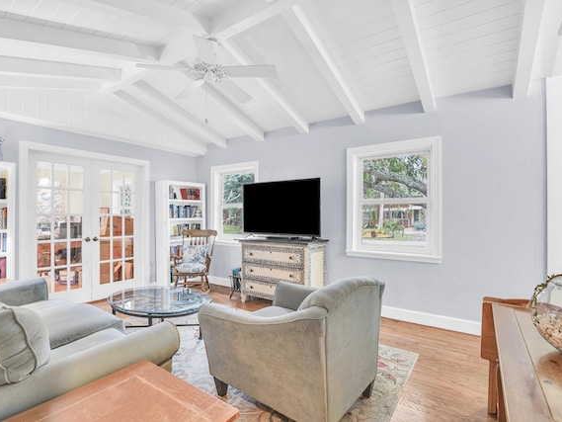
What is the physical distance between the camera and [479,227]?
313 cm

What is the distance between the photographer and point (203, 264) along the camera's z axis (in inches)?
184

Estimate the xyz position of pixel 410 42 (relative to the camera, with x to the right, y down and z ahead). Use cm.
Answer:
(103, -135, 251)

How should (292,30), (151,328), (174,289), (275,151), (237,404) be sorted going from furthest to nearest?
(275,151), (174,289), (292,30), (237,404), (151,328)

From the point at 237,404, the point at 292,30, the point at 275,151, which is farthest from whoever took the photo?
the point at 275,151

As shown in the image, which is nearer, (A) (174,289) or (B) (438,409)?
(B) (438,409)

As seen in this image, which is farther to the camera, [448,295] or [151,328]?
[448,295]

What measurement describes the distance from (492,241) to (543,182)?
67 centimetres

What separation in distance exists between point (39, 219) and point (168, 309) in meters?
2.45

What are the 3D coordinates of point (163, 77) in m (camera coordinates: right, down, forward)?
(-1.43, -1.62, 3.73)

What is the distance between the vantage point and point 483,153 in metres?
3.10

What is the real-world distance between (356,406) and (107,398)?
1.56 meters

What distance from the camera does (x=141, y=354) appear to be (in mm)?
1353

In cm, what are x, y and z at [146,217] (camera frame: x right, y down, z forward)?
(-207, 10, 470)

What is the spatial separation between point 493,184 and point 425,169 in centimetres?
66

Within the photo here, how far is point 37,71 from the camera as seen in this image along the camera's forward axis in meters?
2.90

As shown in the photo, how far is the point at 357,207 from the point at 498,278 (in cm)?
157

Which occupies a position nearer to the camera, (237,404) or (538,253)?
(237,404)

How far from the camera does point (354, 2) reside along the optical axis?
2395mm

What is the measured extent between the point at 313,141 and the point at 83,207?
3222 mm

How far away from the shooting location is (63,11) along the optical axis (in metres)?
2.34

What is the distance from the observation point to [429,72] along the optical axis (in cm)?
301

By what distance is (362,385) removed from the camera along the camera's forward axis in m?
1.93
